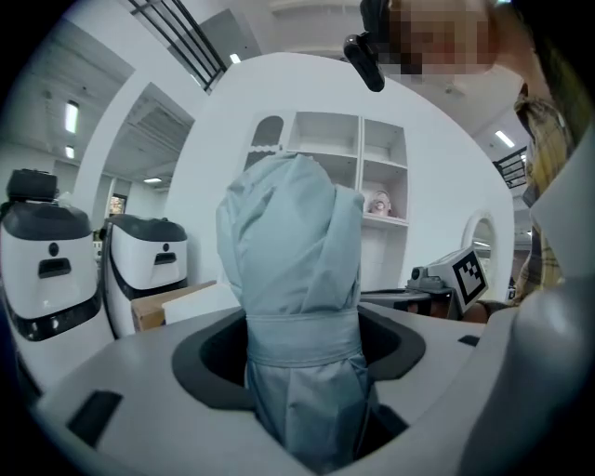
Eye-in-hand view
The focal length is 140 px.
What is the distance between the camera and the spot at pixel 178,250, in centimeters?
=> Estimated at 78 centimeters.
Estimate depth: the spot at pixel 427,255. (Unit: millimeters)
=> It's roughly 779 millimeters from the lens.
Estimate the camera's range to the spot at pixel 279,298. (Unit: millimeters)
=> The depth is 78 millimeters.
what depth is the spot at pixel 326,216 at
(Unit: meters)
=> I'd estimate 0.09 meters.
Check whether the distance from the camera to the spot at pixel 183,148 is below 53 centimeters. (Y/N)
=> N
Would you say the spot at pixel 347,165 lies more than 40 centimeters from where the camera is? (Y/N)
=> Y
